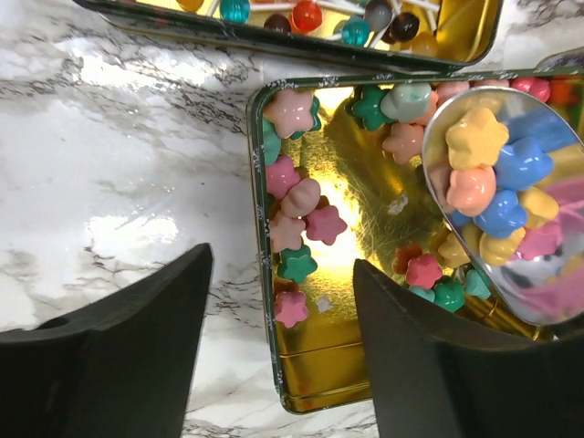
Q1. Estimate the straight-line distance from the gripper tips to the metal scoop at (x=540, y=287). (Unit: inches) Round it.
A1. 5

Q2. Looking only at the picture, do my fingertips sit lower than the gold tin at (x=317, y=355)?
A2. no

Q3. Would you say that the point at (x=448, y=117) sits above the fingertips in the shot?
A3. yes

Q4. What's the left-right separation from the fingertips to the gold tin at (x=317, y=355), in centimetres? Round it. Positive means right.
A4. 2

